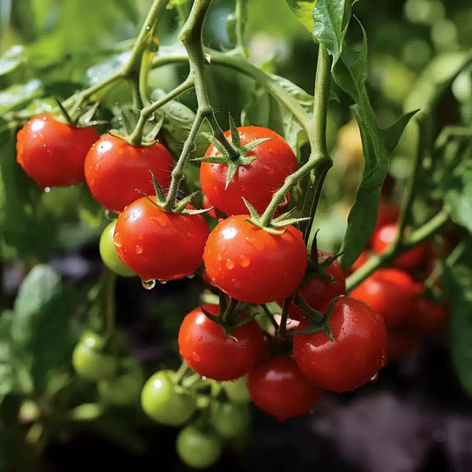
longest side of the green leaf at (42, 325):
65 mm
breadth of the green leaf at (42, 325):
30 mm
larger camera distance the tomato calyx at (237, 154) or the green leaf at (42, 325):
The green leaf
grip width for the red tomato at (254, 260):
32 mm
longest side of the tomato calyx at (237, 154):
27 mm
